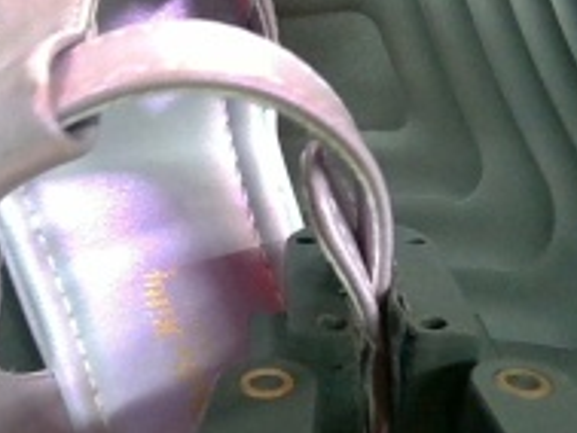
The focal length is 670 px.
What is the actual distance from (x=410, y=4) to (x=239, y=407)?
0.533 feet

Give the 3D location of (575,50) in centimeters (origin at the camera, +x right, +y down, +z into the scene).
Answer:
(9.2, -5.3, 21.3)

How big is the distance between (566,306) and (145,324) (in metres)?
0.123

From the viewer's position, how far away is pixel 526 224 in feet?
0.608

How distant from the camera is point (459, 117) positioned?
19.2 cm

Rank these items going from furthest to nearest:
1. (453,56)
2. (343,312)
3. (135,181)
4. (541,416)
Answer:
(453,56) → (135,181) → (343,312) → (541,416)

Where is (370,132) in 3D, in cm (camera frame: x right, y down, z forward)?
(2.2, -2.3, 18.2)

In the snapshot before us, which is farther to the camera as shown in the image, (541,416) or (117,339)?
(117,339)

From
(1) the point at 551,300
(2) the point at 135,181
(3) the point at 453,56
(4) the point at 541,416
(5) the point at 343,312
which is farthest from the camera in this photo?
(3) the point at 453,56

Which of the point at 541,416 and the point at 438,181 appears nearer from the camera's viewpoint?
the point at 541,416

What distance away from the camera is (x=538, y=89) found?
20.4 centimetres

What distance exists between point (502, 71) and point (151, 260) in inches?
5.42

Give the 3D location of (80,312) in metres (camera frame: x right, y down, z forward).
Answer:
(-0.035, 0.016, 0.111)

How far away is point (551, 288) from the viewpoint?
180 mm

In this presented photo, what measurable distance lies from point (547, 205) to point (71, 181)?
0.134m

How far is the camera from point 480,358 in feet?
0.259

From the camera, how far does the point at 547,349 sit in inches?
6.79

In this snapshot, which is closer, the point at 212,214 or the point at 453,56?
the point at 212,214

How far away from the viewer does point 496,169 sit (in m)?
0.189

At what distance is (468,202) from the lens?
0.182 m

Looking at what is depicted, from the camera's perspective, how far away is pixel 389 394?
0.086 meters

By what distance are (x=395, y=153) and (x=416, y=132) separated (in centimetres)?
1.0
